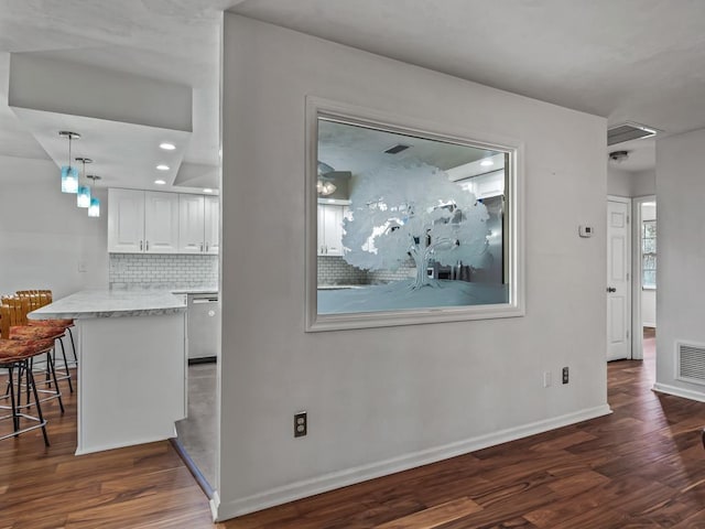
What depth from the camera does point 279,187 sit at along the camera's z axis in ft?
7.41

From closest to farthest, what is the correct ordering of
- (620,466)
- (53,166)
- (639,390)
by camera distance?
(620,466), (639,390), (53,166)

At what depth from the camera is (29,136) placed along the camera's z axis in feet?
13.7

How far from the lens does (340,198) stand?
98.2 inches

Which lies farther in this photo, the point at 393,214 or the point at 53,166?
the point at 53,166

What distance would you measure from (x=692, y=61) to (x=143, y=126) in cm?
365

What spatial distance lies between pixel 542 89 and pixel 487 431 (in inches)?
96.2

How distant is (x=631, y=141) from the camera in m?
4.38

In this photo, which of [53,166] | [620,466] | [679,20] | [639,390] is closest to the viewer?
[679,20]

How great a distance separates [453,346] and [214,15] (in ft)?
7.75

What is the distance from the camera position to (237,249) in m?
2.15

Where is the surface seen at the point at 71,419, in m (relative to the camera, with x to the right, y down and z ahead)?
(-2.23, 1.23, 3.37)

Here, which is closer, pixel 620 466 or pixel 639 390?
pixel 620 466

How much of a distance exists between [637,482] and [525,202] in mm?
1892

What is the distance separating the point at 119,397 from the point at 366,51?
9.11 ft

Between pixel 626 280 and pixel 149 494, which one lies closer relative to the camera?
pixel 149 494

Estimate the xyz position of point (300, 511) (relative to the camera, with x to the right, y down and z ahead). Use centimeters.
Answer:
(-27, 126, 216)

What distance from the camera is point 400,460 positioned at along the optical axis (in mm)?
2594

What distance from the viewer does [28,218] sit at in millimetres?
4934

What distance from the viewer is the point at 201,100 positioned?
11.0ft

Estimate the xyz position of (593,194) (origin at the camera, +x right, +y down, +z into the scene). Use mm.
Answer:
(1991, -579, 3516)

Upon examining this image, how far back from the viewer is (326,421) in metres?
2.39

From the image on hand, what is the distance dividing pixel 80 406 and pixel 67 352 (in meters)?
2.69
